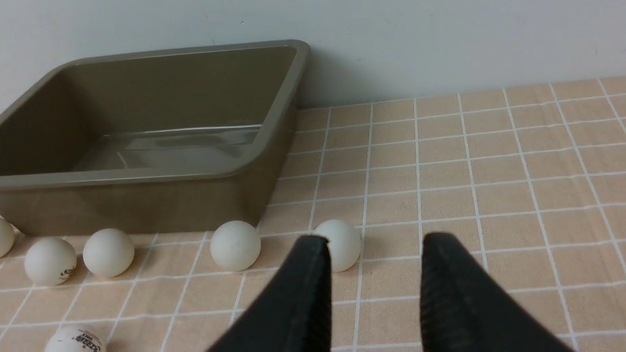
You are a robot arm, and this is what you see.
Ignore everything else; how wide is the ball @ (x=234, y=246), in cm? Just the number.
3.9
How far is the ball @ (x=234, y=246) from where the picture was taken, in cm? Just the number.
47.8
